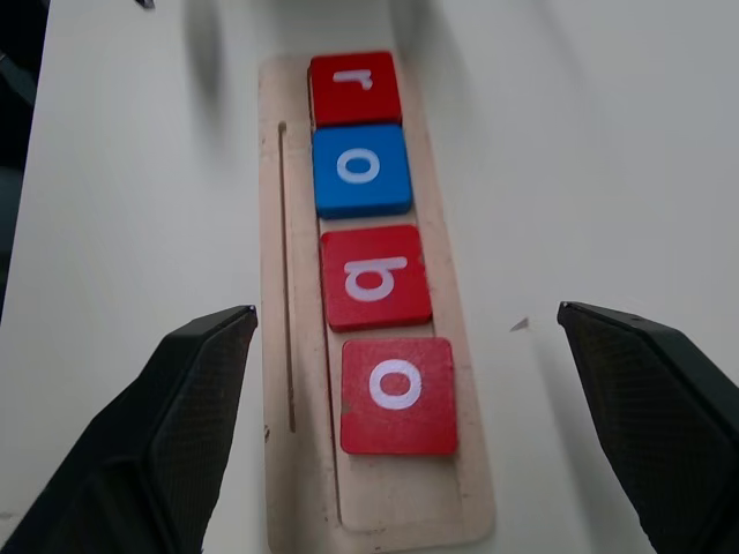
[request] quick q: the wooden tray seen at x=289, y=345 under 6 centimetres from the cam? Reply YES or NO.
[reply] NO
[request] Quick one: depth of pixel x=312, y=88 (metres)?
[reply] Its depth is about 0.149 metres.
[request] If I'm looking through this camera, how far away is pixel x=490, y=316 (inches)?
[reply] That's 5.4 inches.
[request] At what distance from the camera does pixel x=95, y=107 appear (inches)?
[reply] Somewhere near 6.2 inches.
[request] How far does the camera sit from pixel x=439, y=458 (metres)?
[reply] Around 0.120 metres.
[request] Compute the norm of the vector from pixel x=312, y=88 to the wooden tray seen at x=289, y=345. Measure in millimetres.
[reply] 84 millimetres or so.
